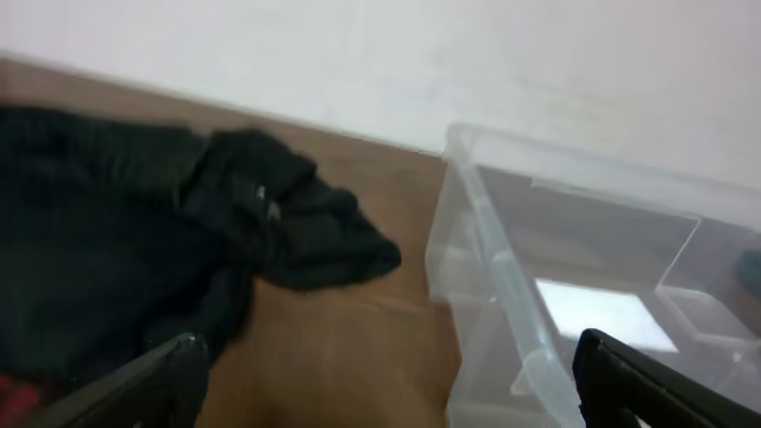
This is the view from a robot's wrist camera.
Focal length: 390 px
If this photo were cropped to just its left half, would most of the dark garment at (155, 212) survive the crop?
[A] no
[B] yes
[B]
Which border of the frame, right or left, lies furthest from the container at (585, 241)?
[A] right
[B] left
[B]
